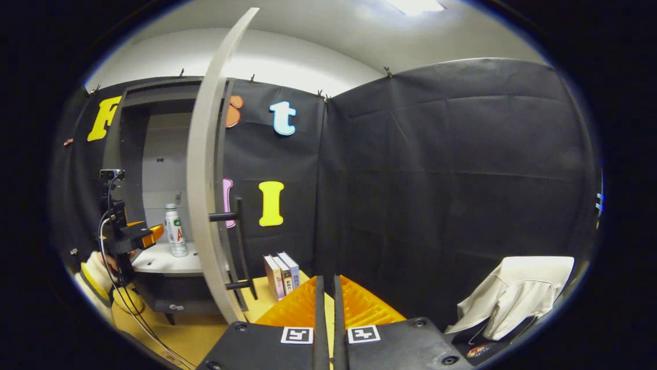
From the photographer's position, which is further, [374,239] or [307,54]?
[307,54]

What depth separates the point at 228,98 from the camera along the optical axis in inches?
14.13

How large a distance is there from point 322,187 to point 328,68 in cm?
102.9

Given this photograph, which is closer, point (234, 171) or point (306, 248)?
point (234, 171)

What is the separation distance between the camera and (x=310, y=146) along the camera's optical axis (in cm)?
107.2

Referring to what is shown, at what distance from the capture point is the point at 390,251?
72.4 cm

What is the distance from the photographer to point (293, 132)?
1.004m

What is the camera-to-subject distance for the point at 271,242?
0.953 meters

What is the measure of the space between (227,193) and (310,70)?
1.059 m

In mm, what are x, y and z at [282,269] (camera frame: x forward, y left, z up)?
(540, 152, -314)

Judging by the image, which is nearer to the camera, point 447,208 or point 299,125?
point 447,208

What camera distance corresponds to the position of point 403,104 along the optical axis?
687 millimetres

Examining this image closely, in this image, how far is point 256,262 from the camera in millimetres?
899

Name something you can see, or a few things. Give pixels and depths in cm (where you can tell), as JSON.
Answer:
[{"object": "bottle", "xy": [175, 230], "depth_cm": 50.0}, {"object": "yellow table", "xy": [197, 334]}, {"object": "black cloth wall", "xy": [451, 183], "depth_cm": 54.7}, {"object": "open door", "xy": [204, 176]}]

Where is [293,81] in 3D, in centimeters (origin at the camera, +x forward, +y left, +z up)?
(99.7, 21.5, 75.0)

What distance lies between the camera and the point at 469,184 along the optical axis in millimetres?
498

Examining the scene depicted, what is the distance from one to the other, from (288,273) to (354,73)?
1658 mm

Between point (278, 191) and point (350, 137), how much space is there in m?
0.504
